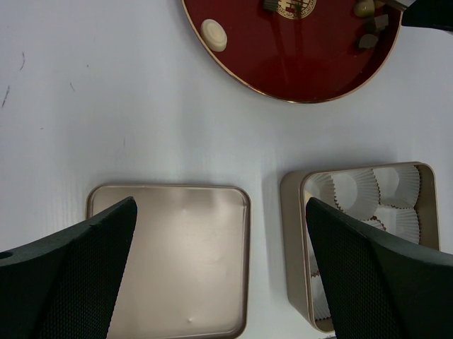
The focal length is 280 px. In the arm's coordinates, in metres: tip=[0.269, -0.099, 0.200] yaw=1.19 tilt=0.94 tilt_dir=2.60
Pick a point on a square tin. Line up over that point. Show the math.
Square tin: pixel (294, 234)
Going straight down, the gripper lands at: (188, 193)
Error right in the picture ≈ 0.122 m
Error up in the picture ≈ -0.048 m
Picture right, in the arm's axes = (cos(yaw), sin(yaw)) = (cos(1.19), sin(1.19)) = (0.372, 0.928)
Picture up, in the arm's axes = (-sin(yaw), cos(yaw)) = (-0.928, 0.372)
Move = error right · picture right + error up · picture up = 0.122 · (0.372, 0.928) + (-0.048) · (-0.928, 0.372) = (0.090, 0.095) m
Target = tip + move = (0.269, -0.099) + (0.090, 0.095) = (0.359, -0.004) m
Distance to move = √(0.090² + 0.095²) = 0.131 m
Lined up to begin with (within 0.02 m)? 0.131 ≥ 0.02, so no
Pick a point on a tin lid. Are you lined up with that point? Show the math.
Tin lid: pixel (178, 262)
Going straight down, the gripper lands at: (188, 193)
Error right in the picture ≈ -0.012 m
Error up in the picture ≈ -0.081 m
Picture right, in the arm's axes = (cos(yaw), sin(yaw)) = (cos(1.19), sin(1.19)) = (0.372, 0.928)
Picture up, in the arm's axes = (-sin(yaw), cos(yaw)) = (-0.928, 0.372)
Move = error right · picture right + error up · picture up = -0.012 · (0.372, 0.928) + (-0.081) · (-0.928, 0.372) = (0.071, -0.041) m
Target = tip + move = (0.269, -0.099) + (0.071, -0.041) = (0.340, -0.140) m
Distance to move = √(0.071² + (-0.041)²) = 0.082 m
Lined up (within 0.02 m)? 0.082 ≥ 0.02, so no
